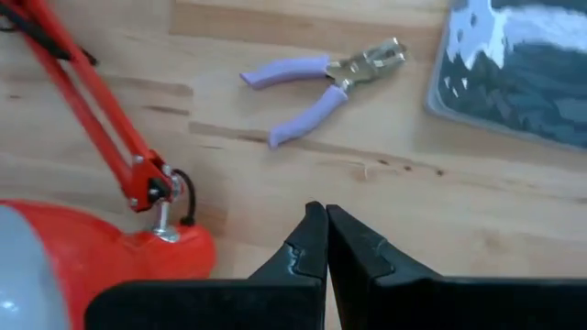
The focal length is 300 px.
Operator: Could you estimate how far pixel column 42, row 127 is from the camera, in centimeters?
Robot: Roughly 28.2 cm.
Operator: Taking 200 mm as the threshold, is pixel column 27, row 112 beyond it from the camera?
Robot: Yep.
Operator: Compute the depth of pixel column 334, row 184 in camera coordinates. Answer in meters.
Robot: Roughly 0.257 m.
